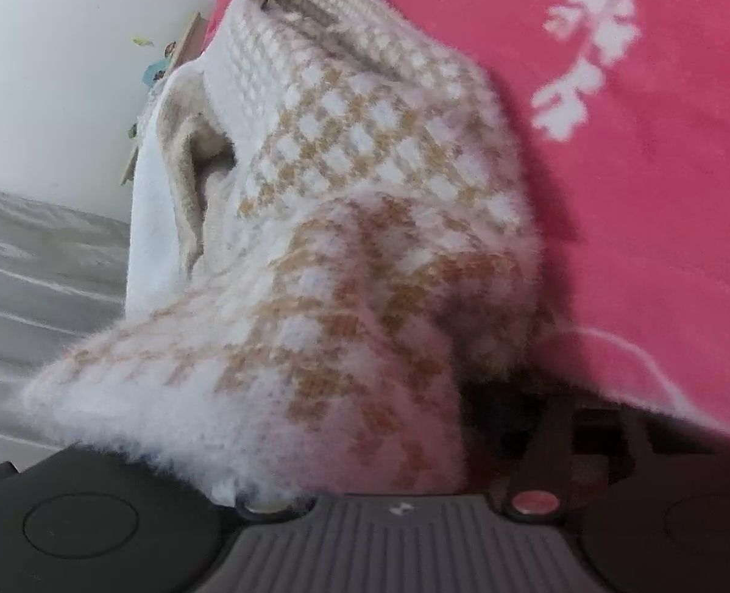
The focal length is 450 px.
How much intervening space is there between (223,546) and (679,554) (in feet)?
0.202

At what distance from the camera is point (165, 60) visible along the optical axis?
4.394ft

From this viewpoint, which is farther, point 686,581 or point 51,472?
point 51,472

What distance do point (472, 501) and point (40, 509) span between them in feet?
0.224

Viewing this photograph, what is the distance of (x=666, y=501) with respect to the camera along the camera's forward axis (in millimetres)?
52

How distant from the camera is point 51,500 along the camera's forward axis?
55 millimetres

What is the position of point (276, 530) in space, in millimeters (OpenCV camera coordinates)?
(-13, 32, 56)

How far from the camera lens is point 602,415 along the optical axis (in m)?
0.089

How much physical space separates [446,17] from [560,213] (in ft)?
0.542

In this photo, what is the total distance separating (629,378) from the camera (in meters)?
0.112

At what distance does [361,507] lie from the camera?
0.200ft

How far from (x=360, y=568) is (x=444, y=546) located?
0.037ft

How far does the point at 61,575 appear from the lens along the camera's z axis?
0.041 m

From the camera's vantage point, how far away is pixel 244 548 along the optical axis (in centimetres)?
5.2

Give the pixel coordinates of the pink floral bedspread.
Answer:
(698, 178)

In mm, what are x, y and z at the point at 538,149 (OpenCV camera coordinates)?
(66, -57, 159)
